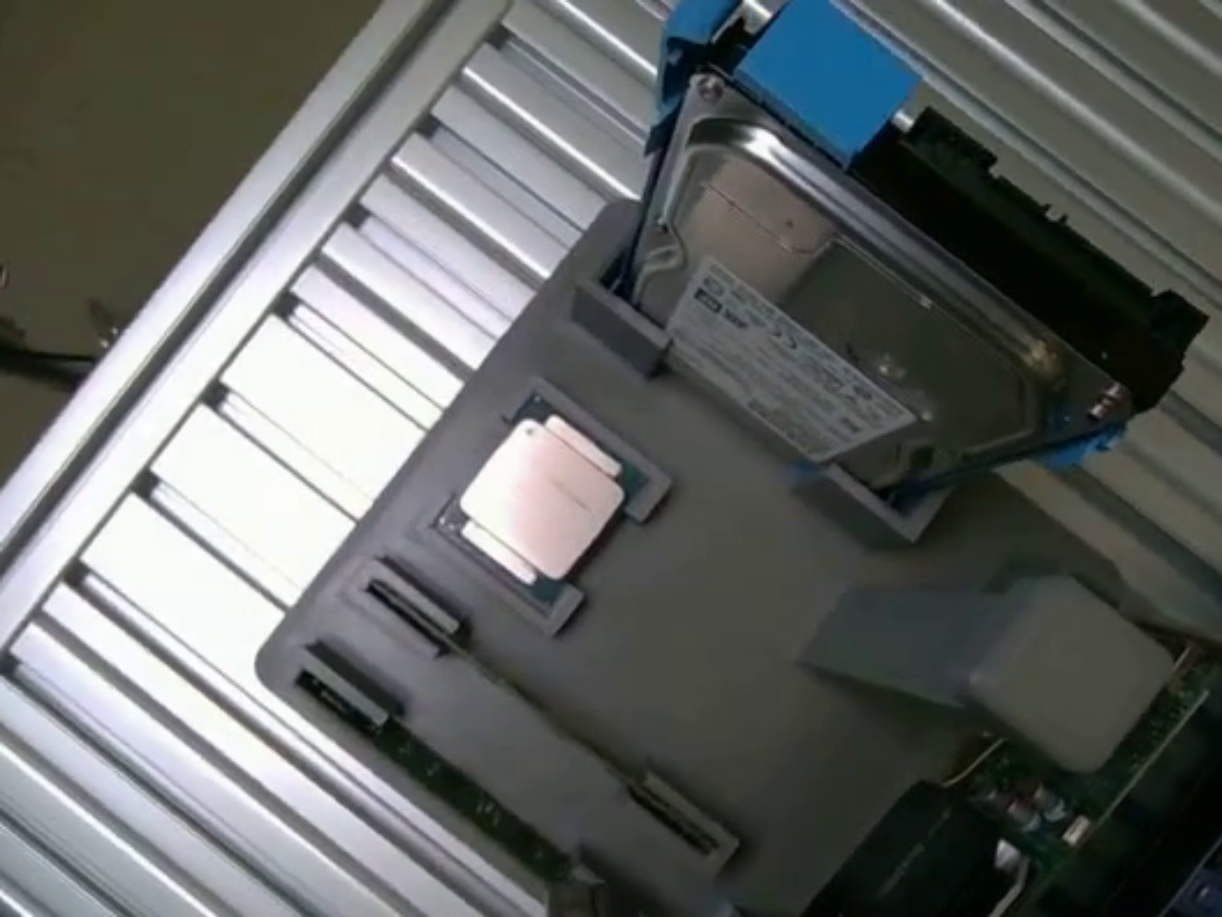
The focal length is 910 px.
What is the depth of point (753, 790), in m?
0.303
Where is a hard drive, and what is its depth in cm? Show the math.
Position in the image: (873, 357)
Opposite edges: (651, 192), (1026, 455)
Size in pixels = sqrt((1026 - 651)**2 + (455 - 192)**2) = 458 px
Actual size ~ 10.2 cm
Distance from the camera = focal length * actual size / size in pixels = 910 * 10.2 / 458 = 20.3 cm
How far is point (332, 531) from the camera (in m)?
0.315
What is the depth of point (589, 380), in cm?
30.7
